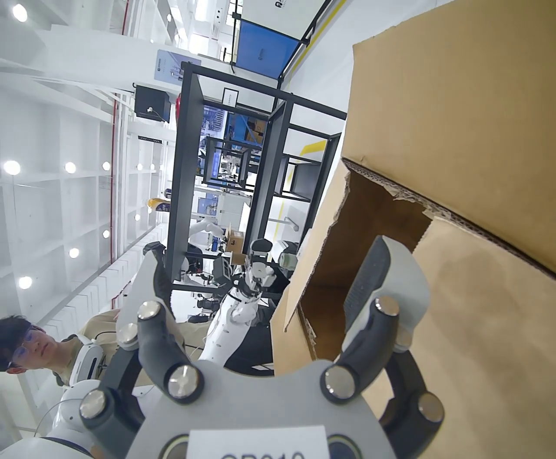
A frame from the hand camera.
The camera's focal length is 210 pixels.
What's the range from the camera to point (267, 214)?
82.1 cm.
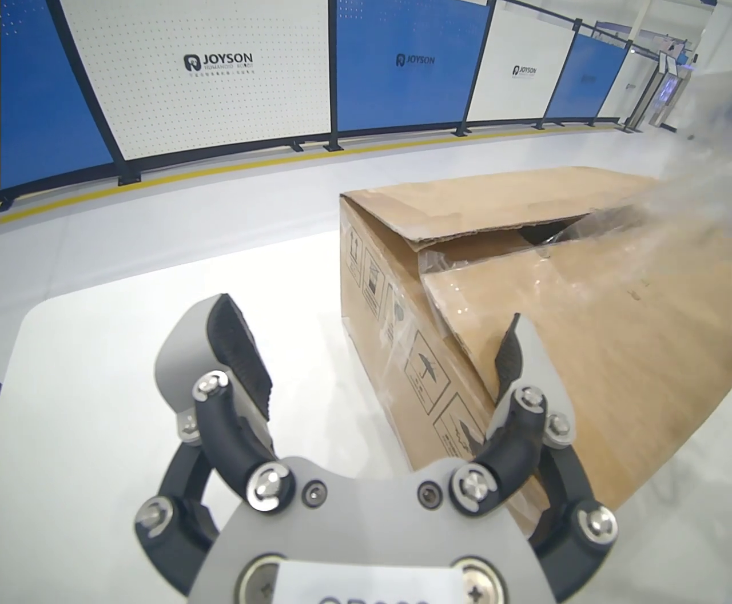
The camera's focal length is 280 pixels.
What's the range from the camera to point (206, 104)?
166.5 cm.
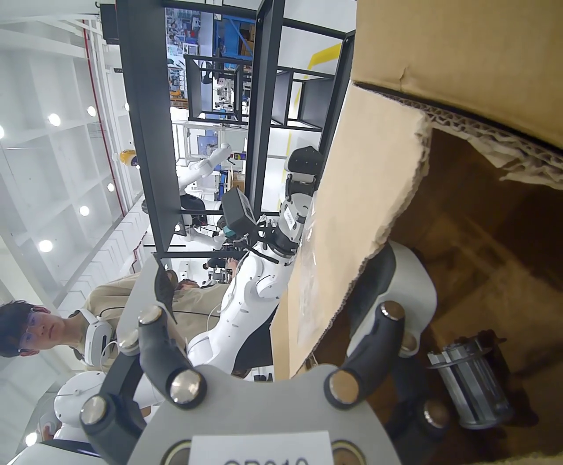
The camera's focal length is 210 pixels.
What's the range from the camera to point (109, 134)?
448.5 cm.
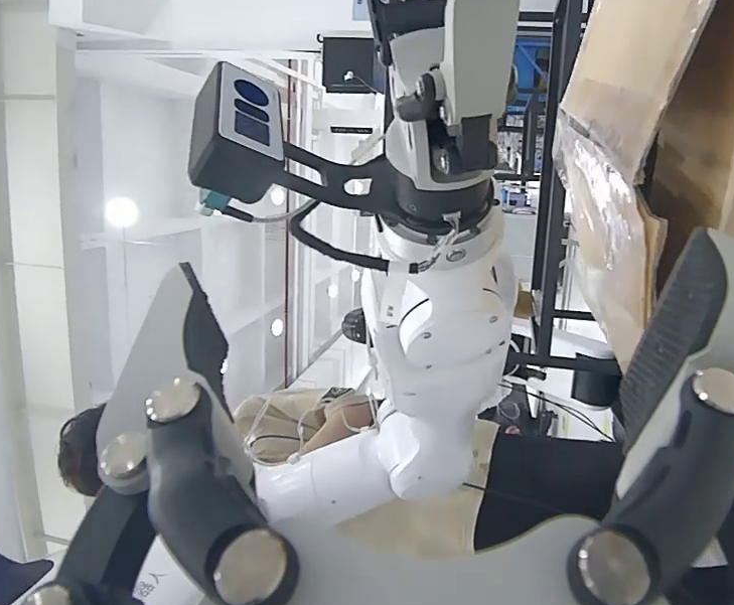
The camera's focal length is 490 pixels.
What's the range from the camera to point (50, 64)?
369.9 cm.
